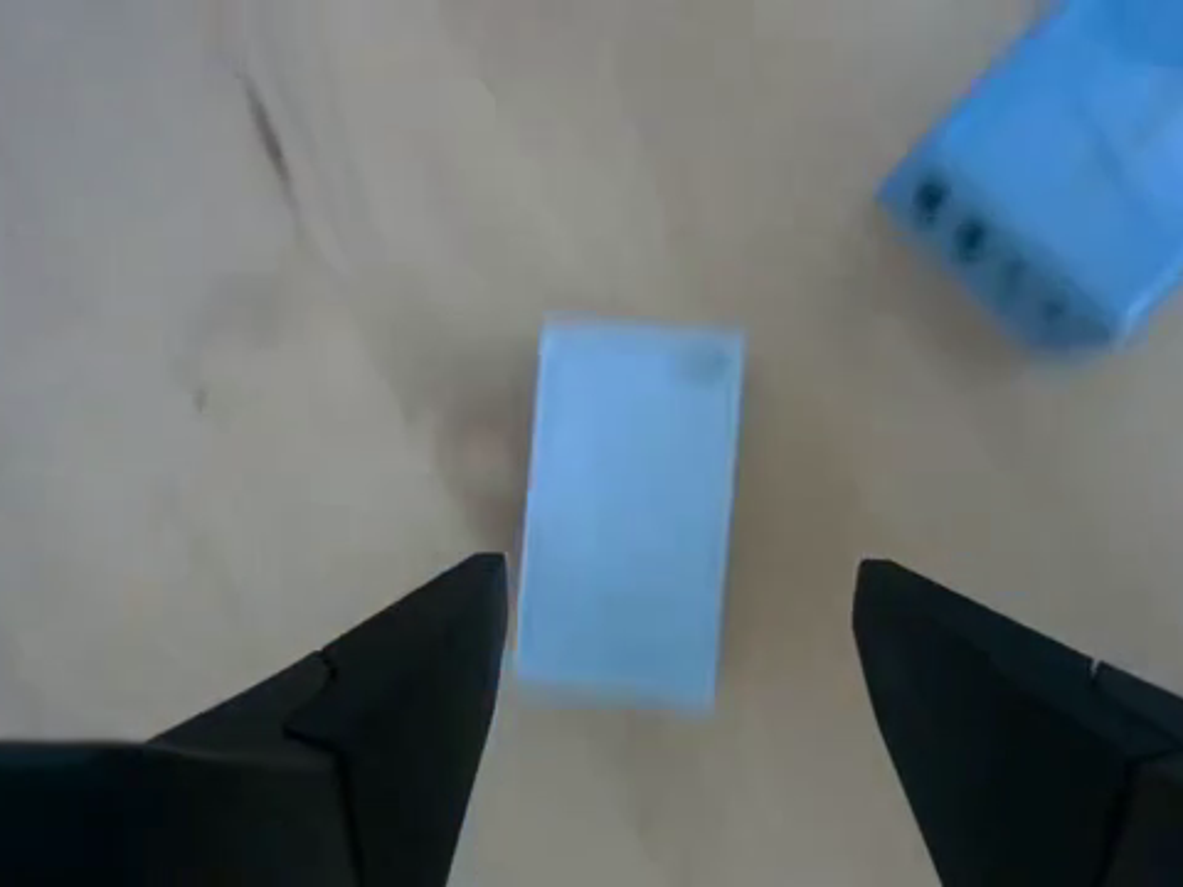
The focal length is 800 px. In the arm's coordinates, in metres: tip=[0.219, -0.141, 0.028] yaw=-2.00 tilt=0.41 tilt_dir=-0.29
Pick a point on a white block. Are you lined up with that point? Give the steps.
White block: at (629, 513)
Going straight down, the gripper lands at: (673, 575)
Gap right in the image ≈ -0.007 m
Gap up in the image ≈ 0.011 m
Image right, in the arm's axes = (cos(yaw), sin(yaw)) = (cos(-2.00), sin(-2.00)) = (-0.416, -0.909)
Image up, in the arm's axes = (-sin(yaw), cos(yaw)) = (0.909, -0.416)
Move = gap right * image right + gap up * image up = -0.007 * (-0.416, -0.909) + 0.011 * (0.909, -0.416) = (0.013, 0.002) m
New position = tip + move = (0.219, -0.141) + (0.013, 0.002) = (0.232, -0.139) m
Distance to move = sqrt(0.013^2 + 0.002^2) = 0.013 m
Lined up (within 0.02 m)? 0.013 < 0.02, so yes
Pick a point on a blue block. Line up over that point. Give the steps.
Blue block: at (1110, 151)
Going straight down, the gripper lands at: (673, 575)
Gap right in the image ≈ 0.065 m
Gap up in the image ≈ 0.064 m
Image right, in the arm's axes = (cos(yaw), sin(yaw)) = (cos(-2.00), sin(-2.00)) = (-0.416, -0.909)
Image up, in the arm's axes = (-sin(yaw), cos(yaw)) = (0.909, -0.416)
Move = gap right * image right + gap up * image up = 0.065 * (-0.416, -0.909) + 0.064 * (0.909, -0.416) = (0.031, -0.086) m
New position = tip + move = (0.219, -0.141) + (0.031, -0.086) = (0.250, -0.227) m
Distance to move = sqrt(0.031^2 + (-0.086)^2) = 0.091 m
Already lined up (within 0.02 m)? 0.091 >= 0.02, so no
